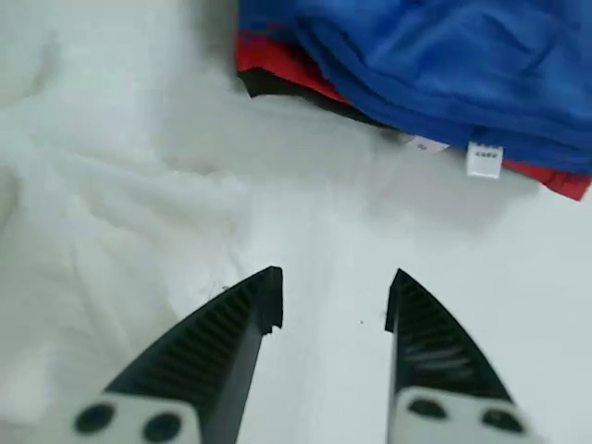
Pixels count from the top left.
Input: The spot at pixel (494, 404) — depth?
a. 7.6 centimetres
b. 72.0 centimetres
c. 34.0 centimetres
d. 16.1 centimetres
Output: a
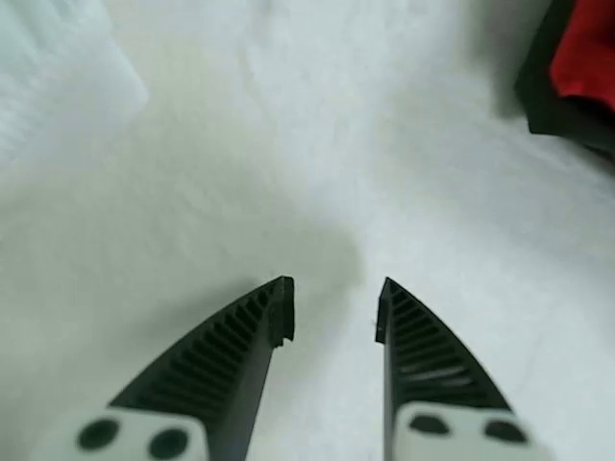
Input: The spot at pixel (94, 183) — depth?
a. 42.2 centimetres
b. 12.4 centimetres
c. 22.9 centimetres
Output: b
